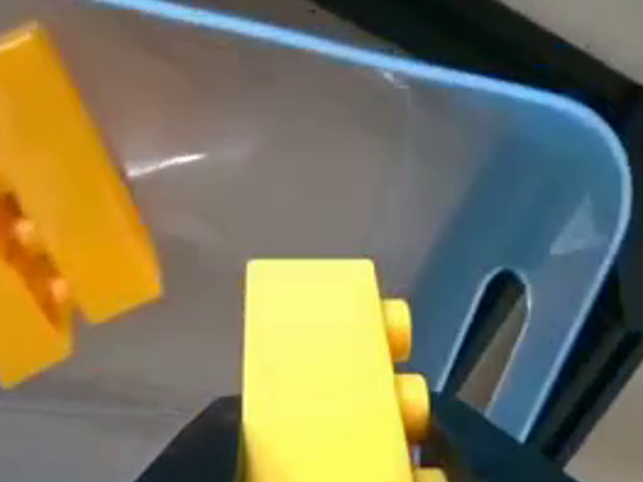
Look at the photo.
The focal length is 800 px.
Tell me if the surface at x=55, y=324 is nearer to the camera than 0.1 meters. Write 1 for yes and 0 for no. 0
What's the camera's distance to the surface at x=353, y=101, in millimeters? about 216 millimeters
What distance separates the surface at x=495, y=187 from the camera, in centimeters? about 23.3 centimeters
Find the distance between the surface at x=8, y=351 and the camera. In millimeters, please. about 180 millimeters
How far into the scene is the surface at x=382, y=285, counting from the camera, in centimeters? about 24.3 centimeters
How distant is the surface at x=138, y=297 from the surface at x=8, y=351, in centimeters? about 3.3 centimeters
